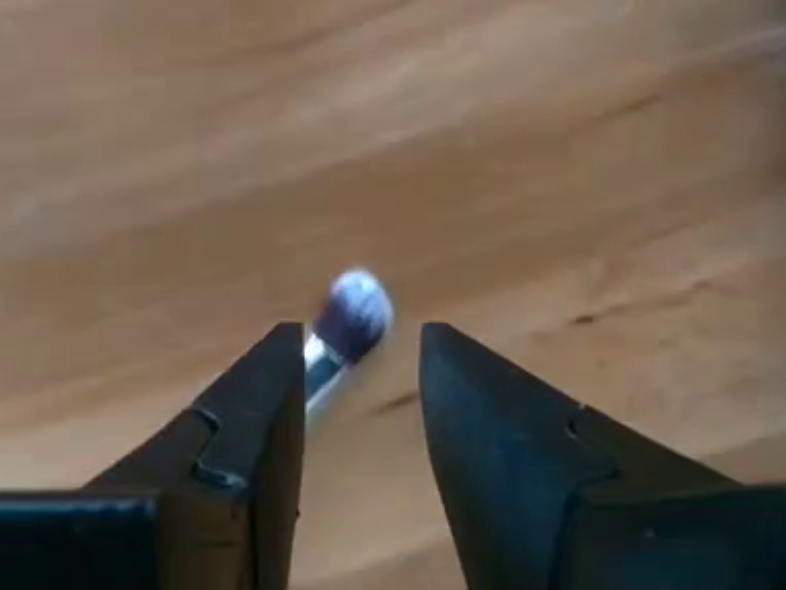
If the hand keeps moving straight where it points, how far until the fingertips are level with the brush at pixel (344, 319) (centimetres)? 1.8 cm forward.
